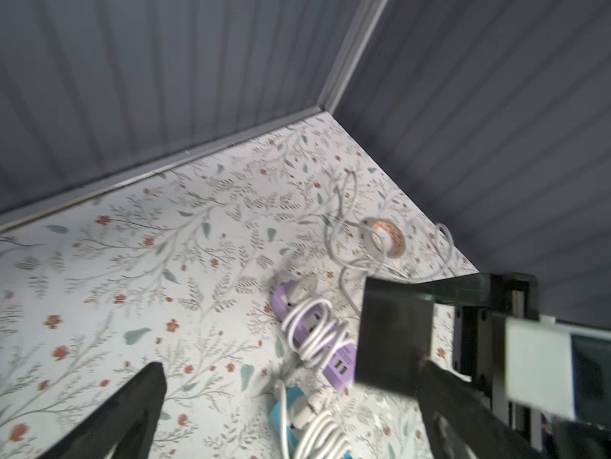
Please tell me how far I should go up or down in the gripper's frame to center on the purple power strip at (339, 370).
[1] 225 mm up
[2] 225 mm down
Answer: 2
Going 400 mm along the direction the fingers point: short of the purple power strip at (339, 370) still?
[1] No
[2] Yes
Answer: 1
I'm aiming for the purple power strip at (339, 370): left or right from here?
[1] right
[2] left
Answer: 1
